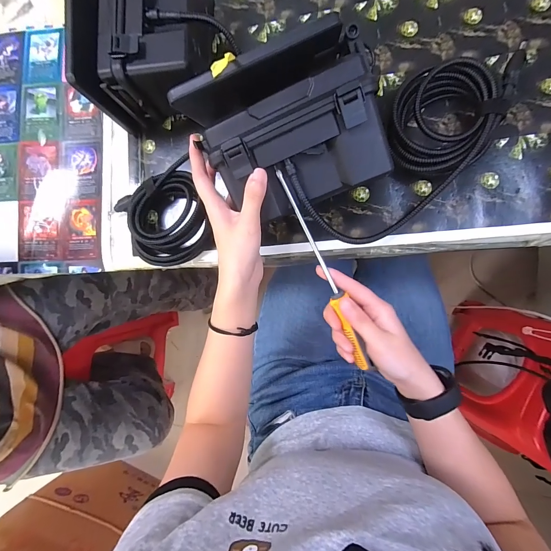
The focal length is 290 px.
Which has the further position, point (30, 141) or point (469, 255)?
point (469, 255)

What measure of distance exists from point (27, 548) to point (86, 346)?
0.50 m

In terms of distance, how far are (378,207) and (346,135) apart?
0.11 meters

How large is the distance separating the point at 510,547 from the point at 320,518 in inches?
8.46

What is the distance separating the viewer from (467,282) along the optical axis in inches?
38.27

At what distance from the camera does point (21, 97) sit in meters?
0.45

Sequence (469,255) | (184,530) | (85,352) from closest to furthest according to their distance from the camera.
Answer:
(184,530) → (85,352) → (469,255)

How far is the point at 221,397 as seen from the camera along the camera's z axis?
354mm

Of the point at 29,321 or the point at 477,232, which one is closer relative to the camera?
the point at 477,232

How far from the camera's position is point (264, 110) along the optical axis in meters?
0.28

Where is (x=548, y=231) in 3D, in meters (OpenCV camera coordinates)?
(0.308, -0.050, 0.333)

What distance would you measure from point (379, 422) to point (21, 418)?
649 millimetres

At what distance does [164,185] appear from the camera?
394mm

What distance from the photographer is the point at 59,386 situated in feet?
2.00

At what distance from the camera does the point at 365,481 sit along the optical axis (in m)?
0.26

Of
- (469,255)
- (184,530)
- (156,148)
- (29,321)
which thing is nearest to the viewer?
(184,530)

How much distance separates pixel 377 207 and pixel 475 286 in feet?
2.59

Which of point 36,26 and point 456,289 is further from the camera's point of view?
point 456,289

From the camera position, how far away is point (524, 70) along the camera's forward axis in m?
0.35

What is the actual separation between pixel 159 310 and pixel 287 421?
60.7 cm

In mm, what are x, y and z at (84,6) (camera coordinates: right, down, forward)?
(-224, -314, 345)

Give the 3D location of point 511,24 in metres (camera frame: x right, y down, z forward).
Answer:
(0.282, -0.301, 0.353)

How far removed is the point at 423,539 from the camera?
0.21 meters
